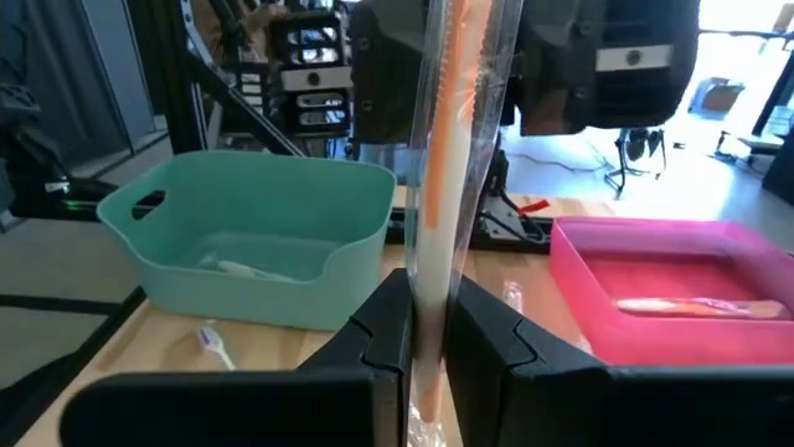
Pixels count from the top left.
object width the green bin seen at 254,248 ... 26.1 centimetres
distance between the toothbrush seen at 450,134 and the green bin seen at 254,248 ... 48.6 centimetres
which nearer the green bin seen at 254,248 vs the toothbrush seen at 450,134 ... the toothbrush
